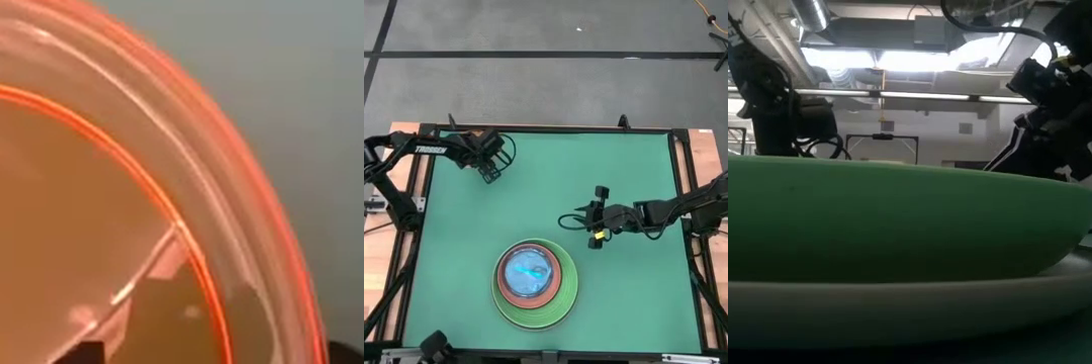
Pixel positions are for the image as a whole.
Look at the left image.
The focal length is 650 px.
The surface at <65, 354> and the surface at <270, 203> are thirty-eight millimetres apart.
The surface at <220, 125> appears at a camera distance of one hundred millimetres.
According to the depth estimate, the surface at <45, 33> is one hundred five millimetres from the camera.
